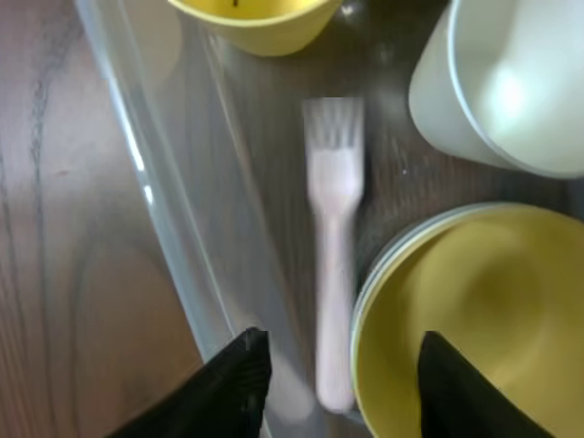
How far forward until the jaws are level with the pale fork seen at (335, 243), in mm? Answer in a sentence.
In the gripper's forward direction, the gap from the tips to the pale fork seen at (335, 243) measures 109 mm.

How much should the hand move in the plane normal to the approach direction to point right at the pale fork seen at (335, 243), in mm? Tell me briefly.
You'd move 3 mm to the left and 26 mm down.

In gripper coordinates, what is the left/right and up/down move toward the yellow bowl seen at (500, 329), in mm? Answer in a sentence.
Move the gripper 82 mm to the right and 65 mm down.

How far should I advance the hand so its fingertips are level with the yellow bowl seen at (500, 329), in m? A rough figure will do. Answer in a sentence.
To be level with the yellow bowl seen at (500, 329), the gripper must still advance 0.09 m.

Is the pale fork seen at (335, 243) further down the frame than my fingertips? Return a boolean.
False.

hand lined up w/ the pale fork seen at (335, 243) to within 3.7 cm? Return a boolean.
true

